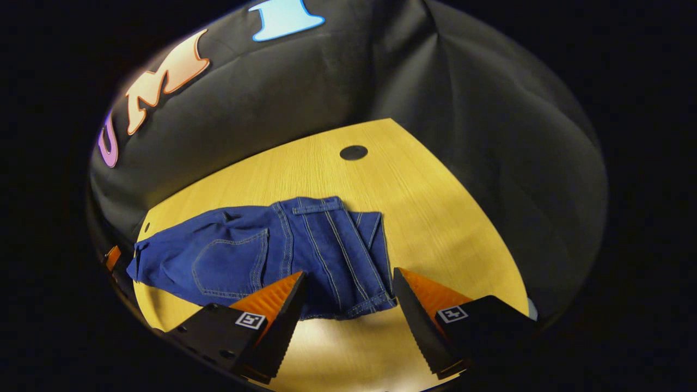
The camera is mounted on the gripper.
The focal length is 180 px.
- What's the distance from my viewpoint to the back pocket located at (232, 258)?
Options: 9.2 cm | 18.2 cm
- 18.2 cm
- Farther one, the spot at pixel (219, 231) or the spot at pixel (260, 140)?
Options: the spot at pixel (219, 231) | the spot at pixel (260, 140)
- the spot at pixel (260, 140)
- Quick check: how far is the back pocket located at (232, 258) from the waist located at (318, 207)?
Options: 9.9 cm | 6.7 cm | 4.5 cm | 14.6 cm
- 14.6 cm
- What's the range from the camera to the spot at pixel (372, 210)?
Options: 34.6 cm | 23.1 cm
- 23.1 cm
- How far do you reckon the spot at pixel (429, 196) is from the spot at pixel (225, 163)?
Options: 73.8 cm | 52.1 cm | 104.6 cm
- 52.1 cm
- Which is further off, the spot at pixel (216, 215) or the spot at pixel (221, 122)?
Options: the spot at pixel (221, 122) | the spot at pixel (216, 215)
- the spot at pixel (221, 122)
